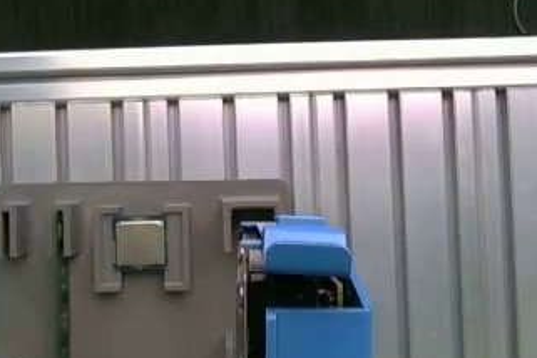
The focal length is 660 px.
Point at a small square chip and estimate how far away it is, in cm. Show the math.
Location: (143, 241)
Opposite edges: (140, 219), (140, 270)
Apparent size = 270 - 219 = 51 px
True size ≈ 3.4 cm
Depth = focal length × true size / apparent size = 660 × 3.4 / 51 = 44.0 cm
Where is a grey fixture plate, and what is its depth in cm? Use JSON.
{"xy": [199, 318], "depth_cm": 45.9}
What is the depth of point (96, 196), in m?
0.458
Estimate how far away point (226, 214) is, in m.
0.449
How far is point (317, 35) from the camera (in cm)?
128.7
